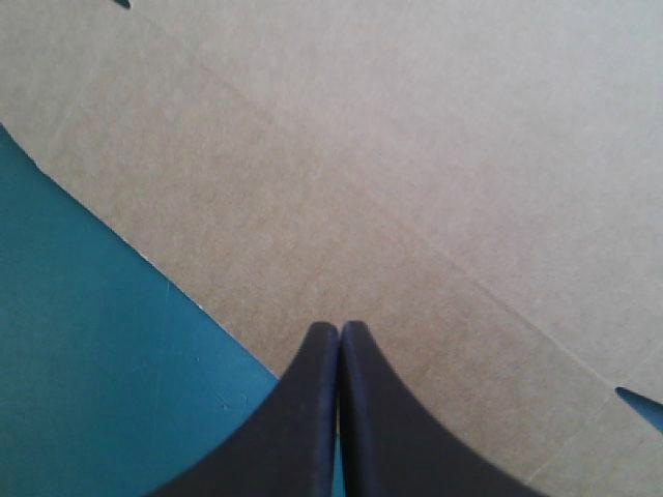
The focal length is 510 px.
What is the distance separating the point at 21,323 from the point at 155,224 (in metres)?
0.082

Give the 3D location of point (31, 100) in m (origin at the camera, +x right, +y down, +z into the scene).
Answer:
(-0.157, -0.065, 0.271)

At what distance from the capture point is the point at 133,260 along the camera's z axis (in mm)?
257

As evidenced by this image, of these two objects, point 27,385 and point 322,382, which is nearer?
point 322,382

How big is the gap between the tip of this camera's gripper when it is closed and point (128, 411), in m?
0.165

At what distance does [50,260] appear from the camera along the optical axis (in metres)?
0.260

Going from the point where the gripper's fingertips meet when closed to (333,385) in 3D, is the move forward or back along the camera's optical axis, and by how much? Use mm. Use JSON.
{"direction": "back", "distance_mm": 30}

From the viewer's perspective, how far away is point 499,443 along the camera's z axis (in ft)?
0.720

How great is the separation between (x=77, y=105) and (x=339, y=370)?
0.234 m

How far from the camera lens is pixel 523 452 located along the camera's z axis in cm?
21.8

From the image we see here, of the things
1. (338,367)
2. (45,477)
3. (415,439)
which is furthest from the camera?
(45,477)

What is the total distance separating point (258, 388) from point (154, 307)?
6.5cm

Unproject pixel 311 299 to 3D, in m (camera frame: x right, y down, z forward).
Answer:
(-0.009, 0.035, 0.240)

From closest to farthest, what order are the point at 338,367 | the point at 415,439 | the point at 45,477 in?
the point at 415,439 → the point at 338,367 → the point at 45,477

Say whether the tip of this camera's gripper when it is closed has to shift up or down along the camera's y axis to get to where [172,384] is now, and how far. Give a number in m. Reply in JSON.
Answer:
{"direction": "down", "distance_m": 0.044}

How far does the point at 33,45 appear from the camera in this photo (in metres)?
0.277

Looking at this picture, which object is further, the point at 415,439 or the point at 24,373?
the point at 24,373

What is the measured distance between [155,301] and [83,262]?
4.3 centimetres

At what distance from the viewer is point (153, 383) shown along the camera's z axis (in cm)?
24.6

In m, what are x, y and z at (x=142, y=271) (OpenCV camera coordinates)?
(-0.094, 0.024, 0.256)

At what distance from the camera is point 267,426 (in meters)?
0.076

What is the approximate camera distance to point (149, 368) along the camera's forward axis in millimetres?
247

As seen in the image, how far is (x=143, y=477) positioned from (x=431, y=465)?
0.706 feet

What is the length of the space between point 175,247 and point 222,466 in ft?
0.651

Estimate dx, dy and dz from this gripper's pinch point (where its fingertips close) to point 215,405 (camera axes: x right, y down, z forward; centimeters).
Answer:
(-5.5, 5.3, 11.9)

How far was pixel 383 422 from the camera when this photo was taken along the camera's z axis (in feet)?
0.254

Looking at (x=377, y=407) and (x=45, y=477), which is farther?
(x=45, y=477)
